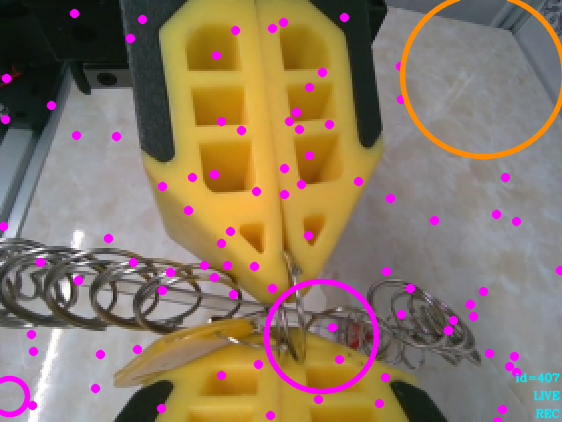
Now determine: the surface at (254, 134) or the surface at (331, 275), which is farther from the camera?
surface at (331, 275)
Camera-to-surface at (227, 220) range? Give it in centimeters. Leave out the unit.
7
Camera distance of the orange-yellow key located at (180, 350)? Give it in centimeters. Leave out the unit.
7
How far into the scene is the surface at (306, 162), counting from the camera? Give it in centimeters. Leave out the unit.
8
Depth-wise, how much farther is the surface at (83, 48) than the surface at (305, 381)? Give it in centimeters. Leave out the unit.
3
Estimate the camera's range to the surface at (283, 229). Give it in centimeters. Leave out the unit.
7
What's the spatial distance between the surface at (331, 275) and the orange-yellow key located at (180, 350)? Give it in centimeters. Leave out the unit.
27
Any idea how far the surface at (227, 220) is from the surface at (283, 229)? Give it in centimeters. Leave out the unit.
1
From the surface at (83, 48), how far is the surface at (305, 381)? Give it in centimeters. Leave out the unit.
11
